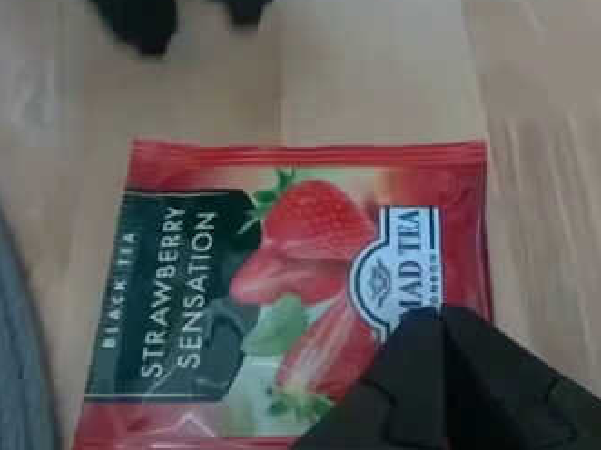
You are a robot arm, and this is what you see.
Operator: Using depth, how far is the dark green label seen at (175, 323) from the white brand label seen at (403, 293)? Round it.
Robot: 0.04 m
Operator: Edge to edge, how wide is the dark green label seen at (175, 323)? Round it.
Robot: 0.03 m
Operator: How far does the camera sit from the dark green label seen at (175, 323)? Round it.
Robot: 0.10 m
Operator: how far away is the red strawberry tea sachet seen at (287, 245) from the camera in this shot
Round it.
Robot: 0.11 m
